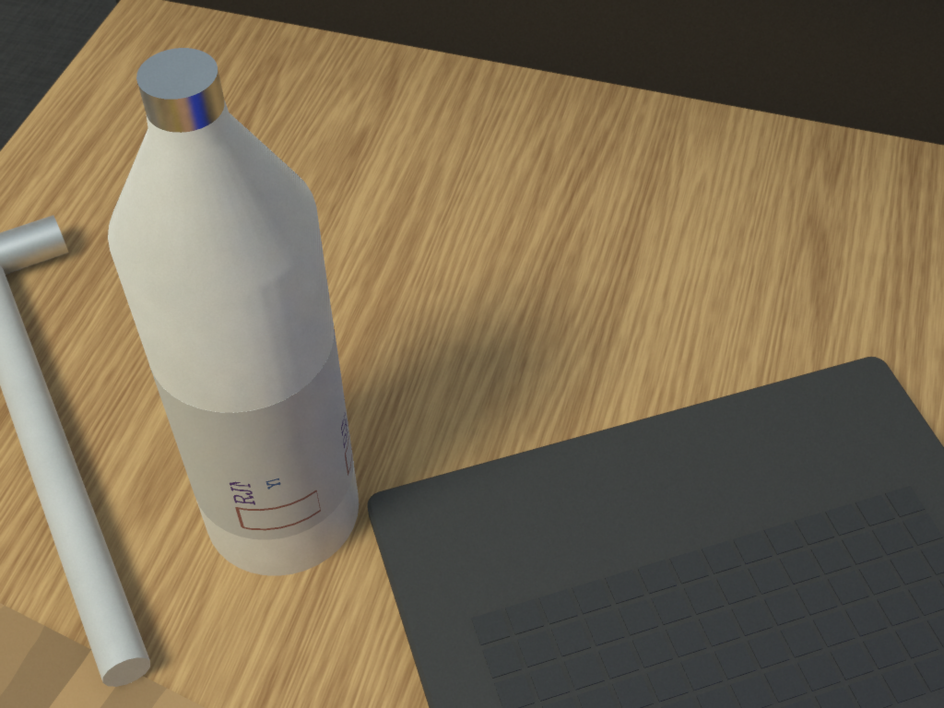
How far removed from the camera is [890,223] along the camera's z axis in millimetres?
833

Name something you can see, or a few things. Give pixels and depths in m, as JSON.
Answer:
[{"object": "bottle", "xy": [236, 323], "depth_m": 0.497}]

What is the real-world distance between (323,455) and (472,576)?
0.372ft

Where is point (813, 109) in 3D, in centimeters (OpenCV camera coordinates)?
(25.3, -18.1, 89.1)

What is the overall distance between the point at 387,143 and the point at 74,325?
261 millimetres

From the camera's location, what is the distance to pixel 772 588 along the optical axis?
0.646 metres

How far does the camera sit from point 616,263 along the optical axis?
0.811m

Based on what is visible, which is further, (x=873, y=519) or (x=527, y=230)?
(x=527, y=230)

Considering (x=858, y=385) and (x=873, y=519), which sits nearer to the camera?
(x=873, y=519)

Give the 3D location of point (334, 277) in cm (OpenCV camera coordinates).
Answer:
(-9.2, -5.1, 80.3)

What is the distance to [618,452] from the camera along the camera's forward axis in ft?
2.302

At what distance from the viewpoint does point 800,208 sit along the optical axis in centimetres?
84.2

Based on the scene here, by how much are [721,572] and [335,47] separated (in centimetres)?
53.1

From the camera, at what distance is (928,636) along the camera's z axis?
2.061 ft

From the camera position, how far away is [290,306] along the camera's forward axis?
50.9 centimetres

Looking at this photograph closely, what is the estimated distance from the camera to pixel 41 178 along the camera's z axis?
2.832 ft

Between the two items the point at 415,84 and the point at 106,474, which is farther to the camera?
the point at 415,84

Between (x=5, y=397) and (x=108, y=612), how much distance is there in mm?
169
